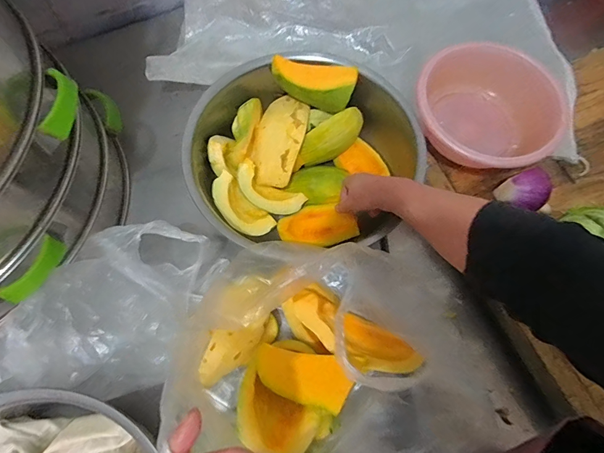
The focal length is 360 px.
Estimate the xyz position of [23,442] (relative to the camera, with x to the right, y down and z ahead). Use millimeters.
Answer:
(-380, 294, 481)

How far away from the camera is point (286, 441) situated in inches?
17.60

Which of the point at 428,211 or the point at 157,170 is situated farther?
the point at 157,170

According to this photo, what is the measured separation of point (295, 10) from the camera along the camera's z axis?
77.8 centimetres

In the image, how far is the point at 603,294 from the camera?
1.071 feet

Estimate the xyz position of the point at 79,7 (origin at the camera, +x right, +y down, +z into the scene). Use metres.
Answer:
(-0.475, -0.468, 0.754)

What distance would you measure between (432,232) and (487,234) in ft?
0.215

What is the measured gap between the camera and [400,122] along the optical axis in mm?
631

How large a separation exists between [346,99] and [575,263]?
0.420 metres

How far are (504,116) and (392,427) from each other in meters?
0.573

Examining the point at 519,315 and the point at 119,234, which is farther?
the point at 119,234

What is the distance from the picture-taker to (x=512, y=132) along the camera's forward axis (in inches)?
27.00

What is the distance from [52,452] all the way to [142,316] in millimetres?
208

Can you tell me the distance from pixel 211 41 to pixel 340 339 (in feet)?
2.214

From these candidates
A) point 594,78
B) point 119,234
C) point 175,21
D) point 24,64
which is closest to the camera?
point 24,64

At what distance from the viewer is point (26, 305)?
441 mm

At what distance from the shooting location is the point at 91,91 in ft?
2.131

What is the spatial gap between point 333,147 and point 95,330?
47.2cm

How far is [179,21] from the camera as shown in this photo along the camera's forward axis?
829 millimetres

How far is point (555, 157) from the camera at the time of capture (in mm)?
661

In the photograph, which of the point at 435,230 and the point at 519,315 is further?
the point at 435,230

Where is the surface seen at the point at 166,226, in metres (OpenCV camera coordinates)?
(-0.199, 0.000, 0.524)

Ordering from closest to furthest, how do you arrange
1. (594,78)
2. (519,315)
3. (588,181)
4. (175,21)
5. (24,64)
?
(519,315) → (24,64) → (588,181) → (594,78) → (175,21)
